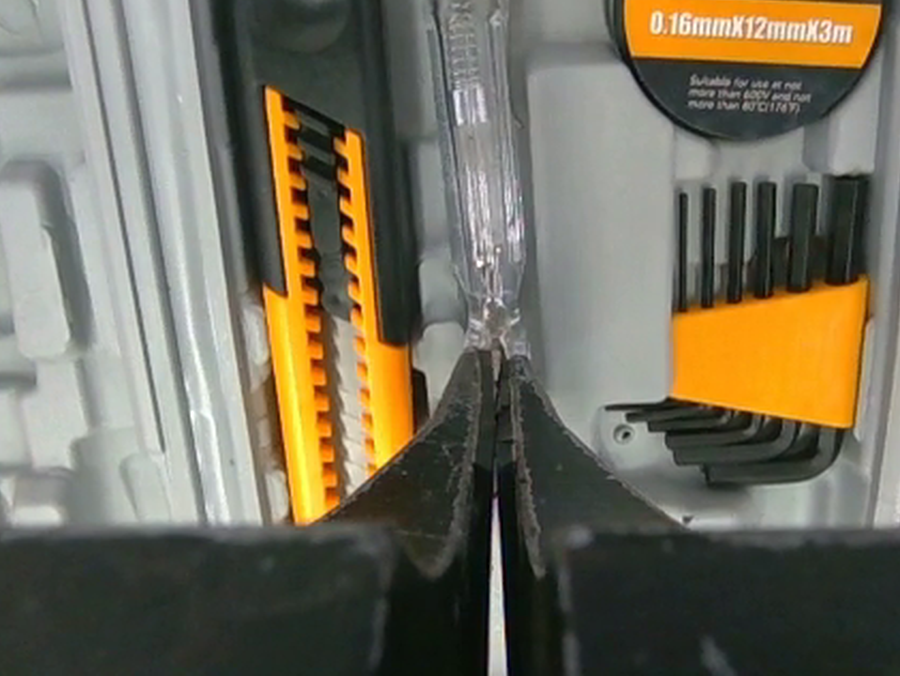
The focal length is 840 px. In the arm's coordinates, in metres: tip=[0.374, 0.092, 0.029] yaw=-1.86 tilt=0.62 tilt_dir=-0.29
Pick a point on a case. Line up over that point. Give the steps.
Case: at (28, 60)
Spot straight below the gripper: (495, 370)
Offset right in the picture ≈ -0.081 m
Offset up in the picture ≈ 0.055 m
Picture right, in the arm's axes = (cos(yaw), sin(yaw)) = (cos(-1.86), sin(-1.86)) = (-0.285, -0.958)
Picture up, in the arm's axes = (-sin(yaw), cos(yaw)) = (0.958, -0.285)
Move = offset right * picture right + offset up * picture up = -0.081 * (-0.285, -0.958) + 0.055 * (0.958, -0.285) = (0.076, 0.062) m
New position = tip + move = (0.374, 0.092) + (0.076, 0.062) = (0.450, 0.154) m
Distance to move = sqrt(0.076^2 + 0.062^2) = 0.098 m
Lined up before the move (within 0.02 m)? 0.098 >= 0.02, so no
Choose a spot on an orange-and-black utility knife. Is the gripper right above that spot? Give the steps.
Orange-and-black utility knife: at (323, 172)
Spot straight below the gripper: (495, 370)
Offset right in the picture ≈ -0.028 m
Offset up in the picture ≈ 0.038 m
Picture right, in the arm's axes = (cos(yaw), sin(yaw)) = (cos(-1.86), sin(-1.86)) = (-0.285, -0.958)
Picture up, in the arm's axes = (-sin(yaw), cos(yaw)) = (0.958, -0.285)
Move = offset right * picture right + offset up * picture up = -0.028 * (-0.285, -0.958) + 0.038 * (0.958, -0.285) = (0.044, 0.016) m
New position = tip + move = (0.374, 0.092) + (0.044, 0.016) = (0.418, 0.108) m
Distance to move = sqrt(0.044^2 + 0.016^2) = 0.047 m
Lined up (within 0.02 m)? 0.047 >= 0.02, so no
